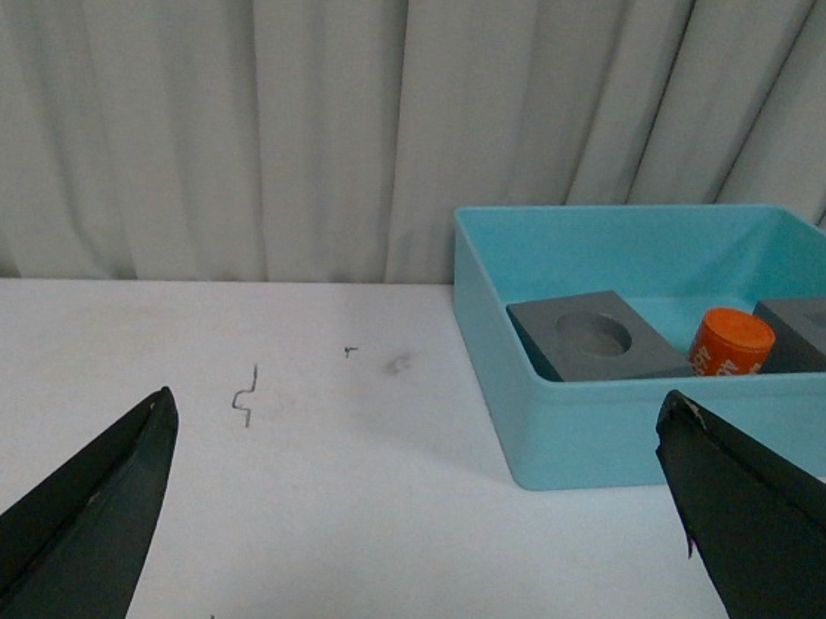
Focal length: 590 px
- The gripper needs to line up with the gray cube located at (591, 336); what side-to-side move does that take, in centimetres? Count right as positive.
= 16.4
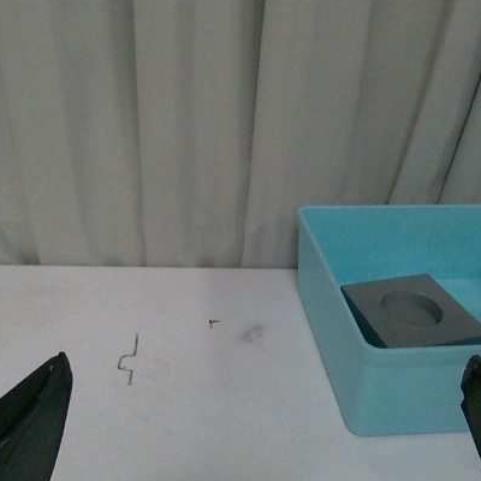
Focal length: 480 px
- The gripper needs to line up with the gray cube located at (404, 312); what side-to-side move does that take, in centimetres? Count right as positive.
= 16.0
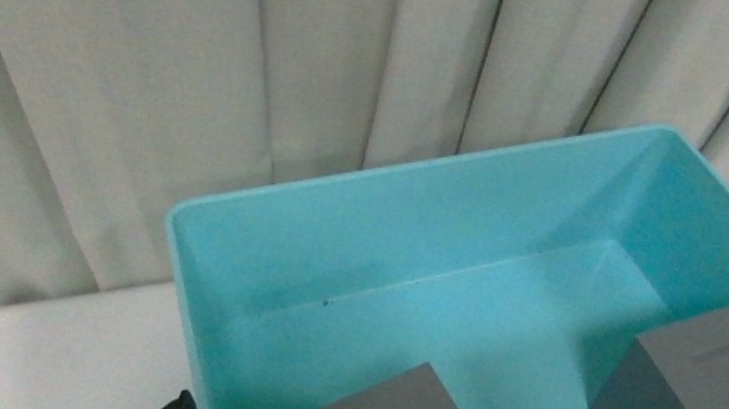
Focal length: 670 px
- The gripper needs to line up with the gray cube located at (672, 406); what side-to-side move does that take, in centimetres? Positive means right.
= 12.6
